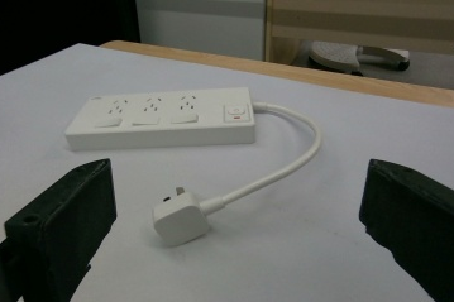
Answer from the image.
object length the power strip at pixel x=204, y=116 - 21.2 cm.
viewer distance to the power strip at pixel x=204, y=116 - 30.7 cm.
